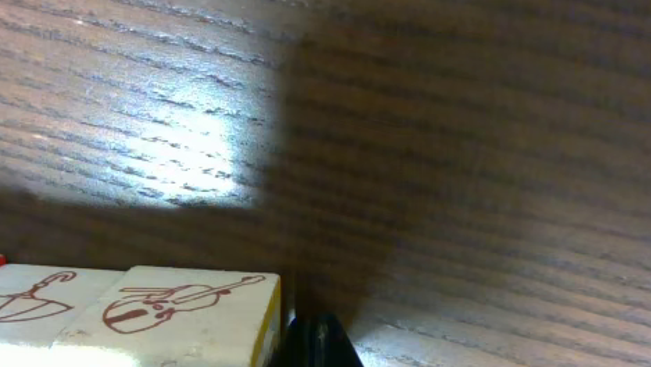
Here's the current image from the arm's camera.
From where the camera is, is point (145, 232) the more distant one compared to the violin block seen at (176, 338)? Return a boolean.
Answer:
True
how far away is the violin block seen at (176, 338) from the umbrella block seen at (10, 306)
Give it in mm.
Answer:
34
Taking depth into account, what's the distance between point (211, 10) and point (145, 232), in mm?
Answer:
45
